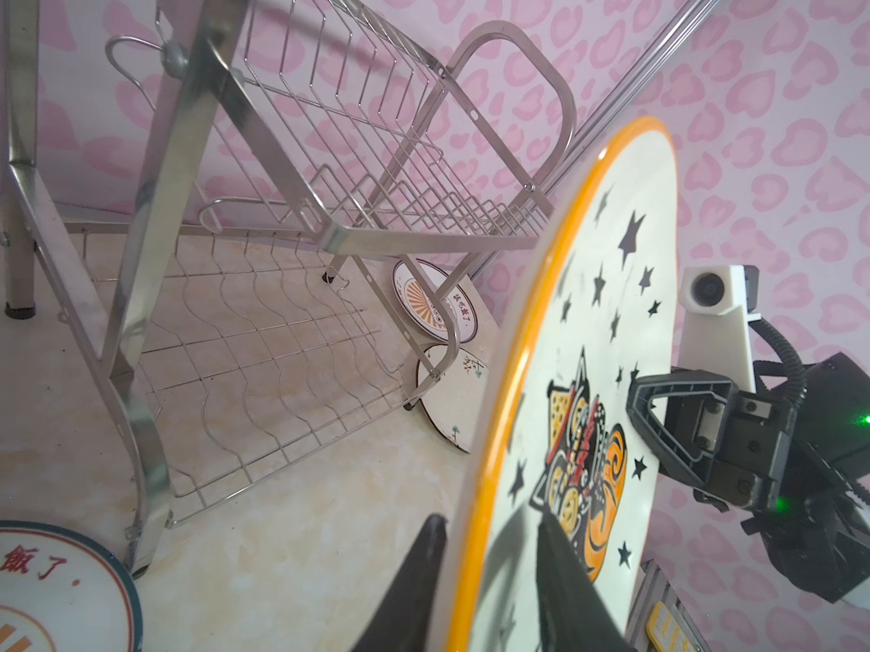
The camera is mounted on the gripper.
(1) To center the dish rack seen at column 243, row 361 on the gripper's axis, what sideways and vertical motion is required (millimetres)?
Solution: Left by 274 mm; down by 131 mm.
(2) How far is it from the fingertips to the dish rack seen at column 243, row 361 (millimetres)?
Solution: 424 mm.
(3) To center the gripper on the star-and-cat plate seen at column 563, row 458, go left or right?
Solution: Right.
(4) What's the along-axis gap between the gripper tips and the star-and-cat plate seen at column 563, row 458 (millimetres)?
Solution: 28 mm.
